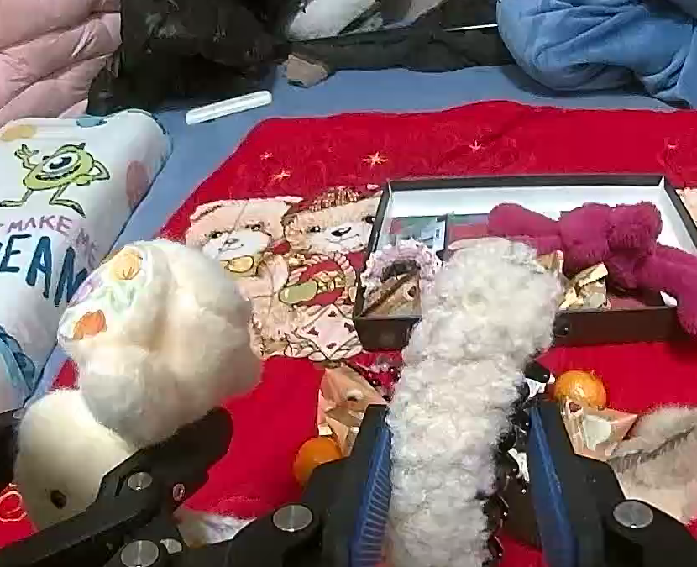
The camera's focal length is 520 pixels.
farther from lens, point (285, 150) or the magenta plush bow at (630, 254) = point (285, 150)
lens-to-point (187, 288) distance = 13.1 centimetres
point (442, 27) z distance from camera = 96.3 centimetres
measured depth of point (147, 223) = 67.6 centimetres
